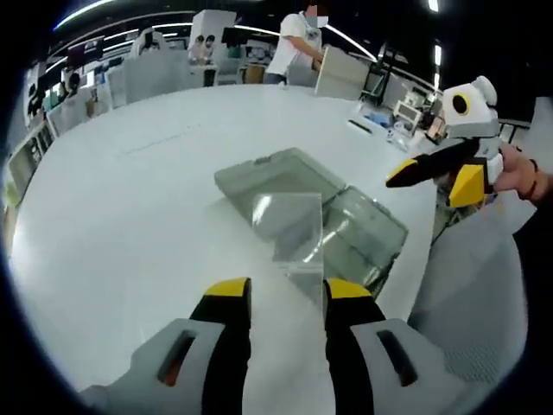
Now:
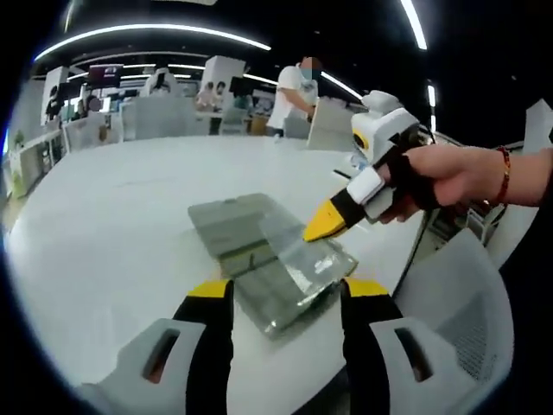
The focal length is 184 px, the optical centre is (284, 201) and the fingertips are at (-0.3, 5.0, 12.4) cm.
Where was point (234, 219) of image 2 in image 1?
[272, 179]
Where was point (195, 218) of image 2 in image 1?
[225, 184]
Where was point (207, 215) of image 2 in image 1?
[240, 179]
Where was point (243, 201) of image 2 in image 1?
[277, 159]
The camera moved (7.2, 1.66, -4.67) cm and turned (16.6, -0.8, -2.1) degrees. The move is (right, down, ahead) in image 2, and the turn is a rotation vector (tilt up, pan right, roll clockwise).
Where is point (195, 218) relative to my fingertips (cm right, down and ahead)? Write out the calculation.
In image 1: (225, 184)
Lens distortion: too large to triangulate
Depth by eye ≈ 26.9 cm
Right of the camera ≈ -14.2 cm
Down from the camera ≈ 2.8 cm
Offset = (right, down, depth) - fingertips = (-14.2, 2.8, 26.9) - (-0.3, 5.0, 12.4) = (-13.9, -2.2, 14.5) cm
Would closing now pinch that exact spot? no
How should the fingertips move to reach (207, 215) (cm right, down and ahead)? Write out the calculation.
In image 1: (240, 179)
Lens distortion: too large to triangulate
Depth by eye ≈ 28.9 cm
Right of the camera ≈ -12.9 cm
Down from the camera ≈ 2.5 cm
Offset = (right, down, depth) - fingertips = (-12.9, 2.5, 28.9) - (-0.3, 5.0, 12.4) = (-12.6, -2.5, 16.5) cm
Would closing now pinch that exact spot? no
